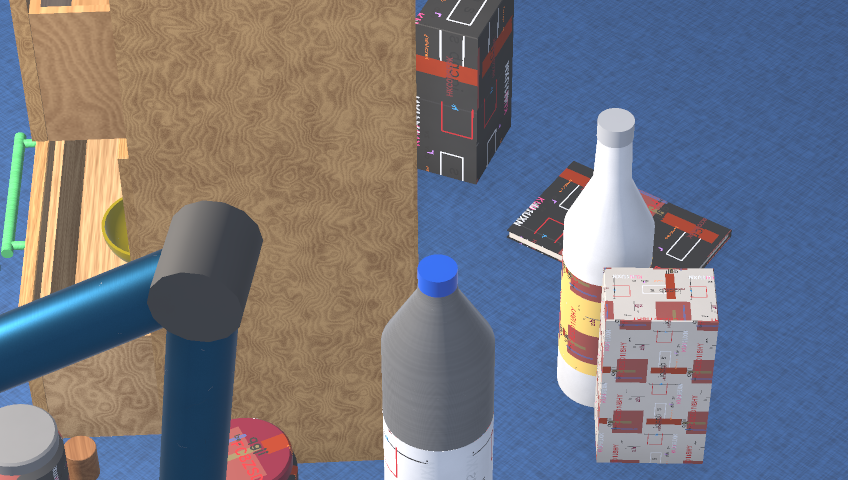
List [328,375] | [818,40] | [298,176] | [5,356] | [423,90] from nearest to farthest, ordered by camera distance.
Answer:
[5,356] → [298,176] → [328,375] → [423,90] → [818,40]

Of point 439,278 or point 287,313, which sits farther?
point 287,313

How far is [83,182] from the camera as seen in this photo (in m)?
2.246

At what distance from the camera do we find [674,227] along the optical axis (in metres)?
2.208

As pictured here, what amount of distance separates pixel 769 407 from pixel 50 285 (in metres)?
0.635

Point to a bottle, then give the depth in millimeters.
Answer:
(438, 382), 1759 millimeters

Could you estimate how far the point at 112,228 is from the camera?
7.120 ft

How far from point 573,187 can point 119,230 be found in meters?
0.437

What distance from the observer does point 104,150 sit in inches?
89.75

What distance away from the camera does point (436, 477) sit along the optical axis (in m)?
1.834

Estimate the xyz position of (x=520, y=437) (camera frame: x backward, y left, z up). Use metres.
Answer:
(-2.030, -0.084, -0.172)

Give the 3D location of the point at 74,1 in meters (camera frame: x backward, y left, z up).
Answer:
(-1.900, 0.285, 0.195)

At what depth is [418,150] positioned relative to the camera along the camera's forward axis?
2267 millimetres

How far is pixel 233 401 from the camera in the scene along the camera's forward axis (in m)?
1.952

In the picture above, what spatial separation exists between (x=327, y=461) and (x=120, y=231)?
0.329 m

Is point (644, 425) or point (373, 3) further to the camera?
point (644, 425)

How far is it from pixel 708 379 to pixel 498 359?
237 mm

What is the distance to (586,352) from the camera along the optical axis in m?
2.011
